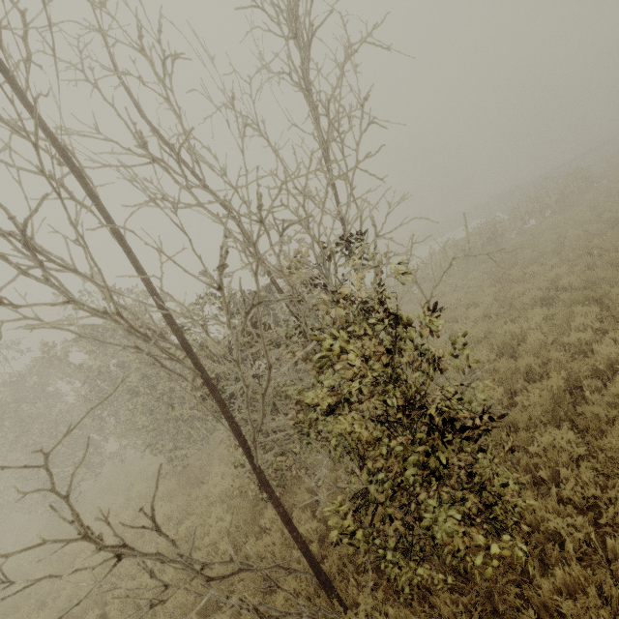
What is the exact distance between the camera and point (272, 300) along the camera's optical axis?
259 centimetres

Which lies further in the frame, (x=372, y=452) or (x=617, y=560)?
(x=617, y=560)

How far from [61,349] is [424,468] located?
10.4 m

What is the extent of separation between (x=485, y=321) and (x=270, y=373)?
9117mm

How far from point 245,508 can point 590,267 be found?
12.1m

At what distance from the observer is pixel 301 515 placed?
578cm

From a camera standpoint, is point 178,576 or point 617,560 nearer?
point 617,560

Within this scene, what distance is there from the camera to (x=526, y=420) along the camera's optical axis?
203 inches

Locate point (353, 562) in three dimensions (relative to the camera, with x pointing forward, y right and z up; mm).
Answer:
(4793, 682, -3917)

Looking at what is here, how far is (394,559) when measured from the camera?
290 cm

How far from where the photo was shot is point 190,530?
23.6 feet

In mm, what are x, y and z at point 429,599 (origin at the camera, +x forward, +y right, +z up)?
(3768, 1466, -3526)

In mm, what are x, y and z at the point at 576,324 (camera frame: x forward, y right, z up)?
(6809, 5883, -330)

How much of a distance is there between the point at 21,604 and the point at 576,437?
12150 millimetres

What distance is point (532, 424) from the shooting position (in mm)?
5117

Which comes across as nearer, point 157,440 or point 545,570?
point 545,570

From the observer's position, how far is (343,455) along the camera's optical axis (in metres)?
4.22

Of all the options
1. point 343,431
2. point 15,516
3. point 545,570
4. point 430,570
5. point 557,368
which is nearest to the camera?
point 343,431

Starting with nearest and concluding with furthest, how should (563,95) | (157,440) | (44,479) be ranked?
(157,440), (44,479), (563,95)

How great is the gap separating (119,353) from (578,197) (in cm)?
2487
